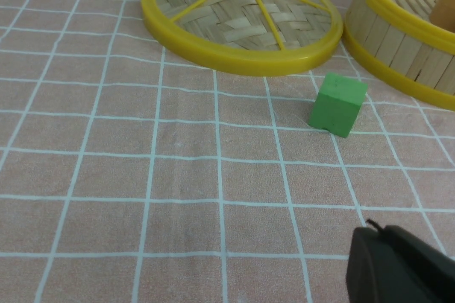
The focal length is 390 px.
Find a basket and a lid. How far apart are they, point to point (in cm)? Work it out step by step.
Basket: pixel (421, 64), depth ≈ 35.5 cm
Lid: pixel (246, 59), depth ≈ 35.4 cm
Gap across the image ≈ 16.0 cm
Depth gap = 35.5 - 35.4 = 0.1 cm
Total distance = √(gap across the image² + depth gap²) = √(16.0² + 0.1²) = 16.0 cm
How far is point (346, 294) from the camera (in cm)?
22.4
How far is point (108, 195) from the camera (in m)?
0.25
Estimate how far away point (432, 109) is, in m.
0.36
